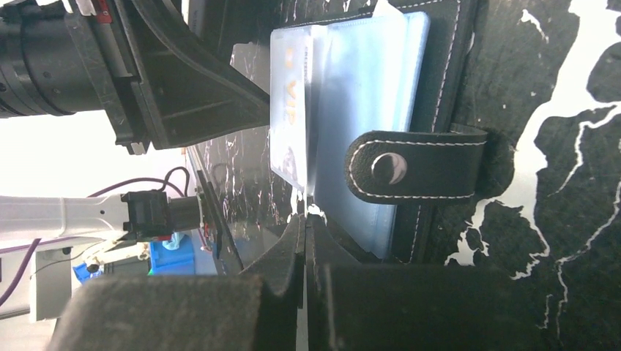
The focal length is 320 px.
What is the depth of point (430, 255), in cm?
12.3
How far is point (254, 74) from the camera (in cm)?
28.6
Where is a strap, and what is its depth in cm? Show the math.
Position in the image: (406, 167)
Edges: (346, 164), (480, 164)
Size in pixels = 480 - 346 = 134 px
Actual size ~ 4.0 cm
Distance from the camera = focal length * actual size / size in pixels = 320 * 4.0 / 134 = 9.6 cm
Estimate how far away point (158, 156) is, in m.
0.882
